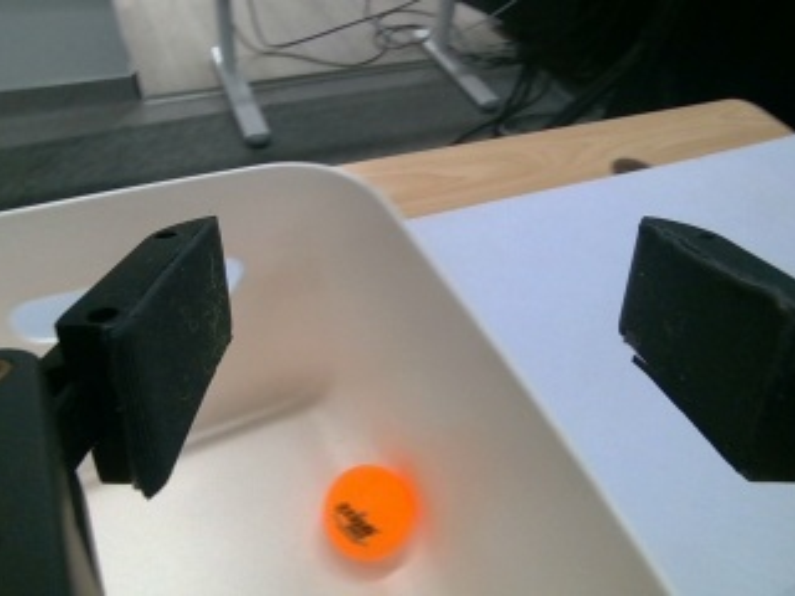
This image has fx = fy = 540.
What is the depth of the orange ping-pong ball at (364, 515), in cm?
24.1
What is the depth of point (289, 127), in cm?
166.1
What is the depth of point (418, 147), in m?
1.68
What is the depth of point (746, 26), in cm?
135.5
